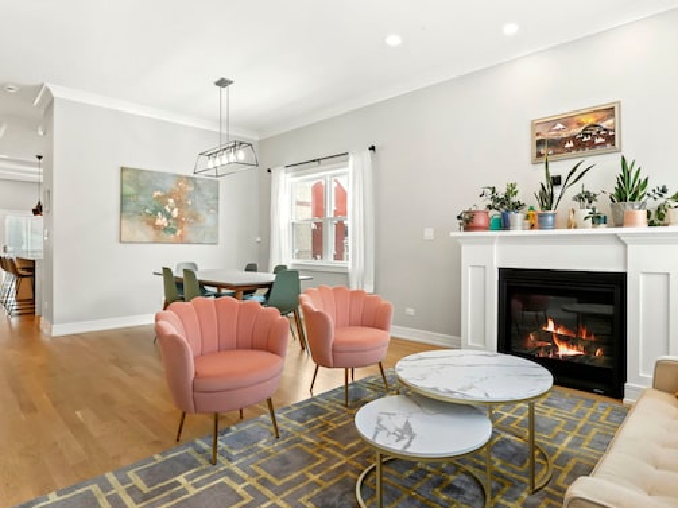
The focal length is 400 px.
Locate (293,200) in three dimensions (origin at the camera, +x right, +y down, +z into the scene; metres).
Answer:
(-0.71, -0.85, 6.48)

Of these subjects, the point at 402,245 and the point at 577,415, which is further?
the point at 402,245

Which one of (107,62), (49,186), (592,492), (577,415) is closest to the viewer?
(592,492)

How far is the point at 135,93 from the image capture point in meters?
5.21

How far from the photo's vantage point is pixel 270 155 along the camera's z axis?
267 inches

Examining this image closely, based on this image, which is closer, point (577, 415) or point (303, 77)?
point (577, 415)

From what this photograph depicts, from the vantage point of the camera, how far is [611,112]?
316 centimetres

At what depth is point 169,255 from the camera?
19.8 ft

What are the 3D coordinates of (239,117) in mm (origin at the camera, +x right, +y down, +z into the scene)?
(-1477, -2040, 6179)

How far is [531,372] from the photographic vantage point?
2059 mm

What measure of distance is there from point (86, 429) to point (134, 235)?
3576 mm

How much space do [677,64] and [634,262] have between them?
1543mm

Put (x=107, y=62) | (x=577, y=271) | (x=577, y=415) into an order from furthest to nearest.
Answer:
(x=107, y=62) → (x=577, y=271) → (x=577, y=415)

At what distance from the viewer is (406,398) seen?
196 centimetres

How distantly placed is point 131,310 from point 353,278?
307 cm

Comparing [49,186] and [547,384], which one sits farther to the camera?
[49,186]

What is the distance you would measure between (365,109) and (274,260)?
271 cm

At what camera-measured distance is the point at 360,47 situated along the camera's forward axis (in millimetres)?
3883

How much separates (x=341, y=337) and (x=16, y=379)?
2790 mm

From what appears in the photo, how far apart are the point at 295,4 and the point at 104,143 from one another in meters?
3.51

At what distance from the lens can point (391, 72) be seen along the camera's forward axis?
14.4 ft

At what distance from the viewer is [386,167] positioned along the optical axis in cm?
491

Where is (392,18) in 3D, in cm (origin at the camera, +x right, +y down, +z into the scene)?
(46, -197, 335)
